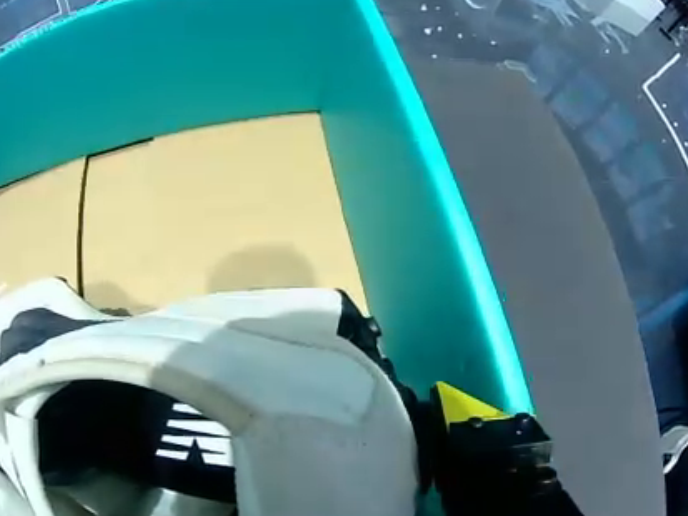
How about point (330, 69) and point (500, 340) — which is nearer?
point (500, 340)

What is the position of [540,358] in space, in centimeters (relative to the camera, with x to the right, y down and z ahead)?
(15.7, 8.4, 24.8)

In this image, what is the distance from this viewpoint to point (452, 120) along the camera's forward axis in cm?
31.3

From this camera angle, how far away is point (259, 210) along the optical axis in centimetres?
24.9

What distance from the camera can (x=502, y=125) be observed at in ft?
1.064

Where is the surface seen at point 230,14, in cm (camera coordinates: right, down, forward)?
(-7.5, -14.5, 16.9)

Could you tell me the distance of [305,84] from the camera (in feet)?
0.811

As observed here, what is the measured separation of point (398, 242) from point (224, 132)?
0.187 metres

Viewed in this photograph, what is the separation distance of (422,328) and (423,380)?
0.104ft

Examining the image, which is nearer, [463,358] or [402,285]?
[463,358]

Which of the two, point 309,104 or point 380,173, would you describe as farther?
point 309,104

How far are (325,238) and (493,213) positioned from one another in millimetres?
149

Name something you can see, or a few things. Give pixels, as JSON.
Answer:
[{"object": "white shoe", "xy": [199, 426]}]

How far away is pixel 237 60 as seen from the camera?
8.19 inches

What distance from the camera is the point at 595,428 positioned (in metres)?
0.231

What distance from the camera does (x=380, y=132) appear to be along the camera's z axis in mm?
157

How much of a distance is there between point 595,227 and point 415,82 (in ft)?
0.800

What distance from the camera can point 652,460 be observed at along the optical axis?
0.731ft
